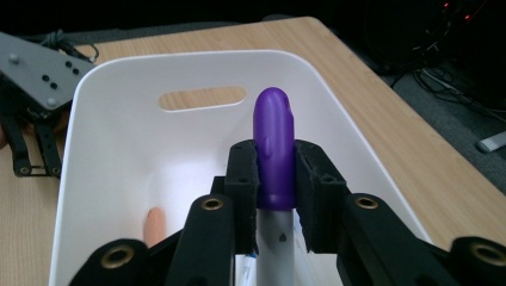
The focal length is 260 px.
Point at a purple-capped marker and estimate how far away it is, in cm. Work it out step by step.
Position in the image: (272, 117)
Opposite edges: (257, 148), (294, 148)
Apparent size = 294 − 257 = 37 px
Real size ≈ 1.4 cm
Distance = focal length × real size / apparent size = 260 × 1.4 / 37 = 9.8 cm
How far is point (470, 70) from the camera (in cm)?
154.9
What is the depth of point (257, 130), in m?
0.104
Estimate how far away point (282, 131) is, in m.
0.099
